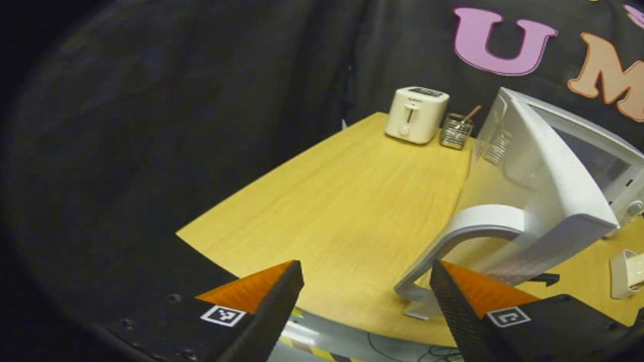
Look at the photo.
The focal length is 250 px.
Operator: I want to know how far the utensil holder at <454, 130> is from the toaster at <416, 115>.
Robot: 15.0 centimetres
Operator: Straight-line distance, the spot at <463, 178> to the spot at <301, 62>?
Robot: 54.5 centimetres
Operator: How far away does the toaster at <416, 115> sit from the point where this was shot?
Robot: 55.2 centimetres
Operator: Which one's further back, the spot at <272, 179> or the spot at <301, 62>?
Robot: the spot at <301, 62>
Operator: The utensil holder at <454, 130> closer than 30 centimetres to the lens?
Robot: no
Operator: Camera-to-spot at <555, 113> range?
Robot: 24.1 centimetres
